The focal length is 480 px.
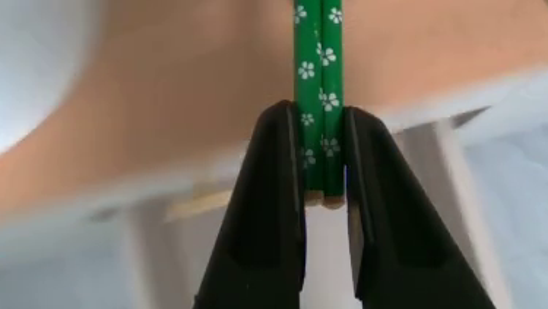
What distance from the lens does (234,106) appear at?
231mm

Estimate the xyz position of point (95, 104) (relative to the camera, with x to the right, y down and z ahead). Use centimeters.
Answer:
(-8.9, -2.5, 23.9)

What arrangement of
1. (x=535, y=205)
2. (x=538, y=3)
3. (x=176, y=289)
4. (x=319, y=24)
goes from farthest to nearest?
(x=535, y=205) > (x=176, y=289) > (x=538, y=3) > (x=319, y=24)

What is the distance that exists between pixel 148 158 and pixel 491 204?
34.13 inches

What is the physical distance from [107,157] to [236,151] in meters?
0.06

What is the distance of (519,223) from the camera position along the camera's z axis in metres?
0.93

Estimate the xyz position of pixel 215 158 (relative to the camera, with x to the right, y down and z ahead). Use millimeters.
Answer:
(-28, 2, 228)

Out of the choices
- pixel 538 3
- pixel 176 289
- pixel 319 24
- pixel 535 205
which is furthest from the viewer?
pixel 535 205

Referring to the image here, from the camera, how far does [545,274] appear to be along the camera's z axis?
909 mm

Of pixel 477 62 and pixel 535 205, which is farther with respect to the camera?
pixel 535 205

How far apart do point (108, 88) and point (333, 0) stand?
140 millimetres

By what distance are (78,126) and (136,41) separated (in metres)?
0.05

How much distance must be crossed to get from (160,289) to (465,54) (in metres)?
0.40

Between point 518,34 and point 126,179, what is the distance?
19.6 cm

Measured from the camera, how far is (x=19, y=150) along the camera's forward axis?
238mm

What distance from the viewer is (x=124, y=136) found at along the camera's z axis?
236 mm

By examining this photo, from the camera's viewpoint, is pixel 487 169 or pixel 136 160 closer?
pixel 136 160

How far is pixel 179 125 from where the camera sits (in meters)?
0.23

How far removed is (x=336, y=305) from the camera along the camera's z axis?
2.023ft

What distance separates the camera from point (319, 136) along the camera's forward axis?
5.36 inches

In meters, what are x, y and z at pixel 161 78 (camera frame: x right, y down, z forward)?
(-0.056, -0.038, 0.238)

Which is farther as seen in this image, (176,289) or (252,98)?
(176,289)

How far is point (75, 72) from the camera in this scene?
241 mm
